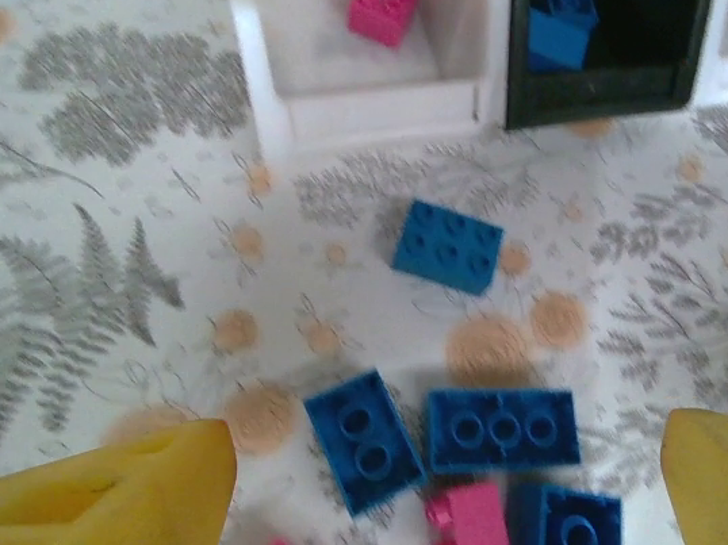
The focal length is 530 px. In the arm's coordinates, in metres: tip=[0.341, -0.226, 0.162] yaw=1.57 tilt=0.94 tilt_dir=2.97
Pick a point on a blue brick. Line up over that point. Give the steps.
Blue brick: pixel (374, 460)
Spot straight below the gripper: (377, 480)
Error right in the image ~ -0.002 m
Error up in the image ~ 0.008 m
Image right, in the arm's axes = (cos(yaw), sin(yaw)) = (cos(1.57), sin(1.57)) = (0.001, 1.000)
Image up, in the arm's axes = (-sin(yaw), cos(yaw)) = (-1.000, 0.001)
Move = error right * image right + error up * image up = -0.002 * (0.001, 1.000) + 0.008 * (-1.000, 0.001) = (-0.008, -0.002) m
New position = tip + move = (0.341, -0.226) + (-0.008, -0.002) = (0.333, -0.228) m
Length of the move = sqrt((-0.008)**2 + (-0.002)**2) = 0.008 m
Lined up before moving (within 0.02 m)? 0.008 < 0.02, so yes
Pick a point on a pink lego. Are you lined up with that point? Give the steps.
Pink lego: pixel (383, 3)
Spot straight below the gripper: (377, 480)
Error right in the image ~ -0.007 m
Error up in the image ~ 0.251 m
Image right, in the arm's axes = (cos(yaw), sin(yaw)) = (cos(1.57), sin(1.57)) = (0.001, 1.000)
Image up, in the arm's axes = (-sin(yaw), cos(yaw)) = (-1.000, 0.001)
Move = error right * image right + error up * image up = -0.007 * (0.001, 1.000) + 0.251 * (-1.000, 0.001) = (-0.251, -0.007) m
New position = tip + move = (0.341, -0.226) + (-0.251, -0.007) = (0.090, -0.233) m
Length of the move = sqrt((-0.251)**2 + (-0.007)**2) = 0.251 m
Lined up (within 0.02 m)? 0.251 >= 0.02, so no
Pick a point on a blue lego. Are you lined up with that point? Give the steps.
Blue lego: pixel (449, 248)
Spot straight below the gripper: (377, 480)
Error right in the image ~ 0.030 m
Error up in the image ~ 0.100 m
Image right, in the arm's axes = (cos(yaw), sin(yaw)) = (cos(1.57), sin(1.57)) = (0.001, 1.000)
Image up, in the arm's axes = (-sin(yaw), cos(yaw)) = (-1.000, 0.001)
Move = error right * image right + error up * image up = 0.030 * (0.001, 1.000) + 0.100 * (-1.000, 0.001) = (-0.100, 0.030) m
New position = tip + move = (0.341, -0.226) + (-0.100, 0.030) = (0.241, -0.196) m
Length of the move = sqrt((-0.100)**2 + 0.030**2) = 0.104 m
Lined up (within 0.02 m)? 0.104 >= 0.02, so no
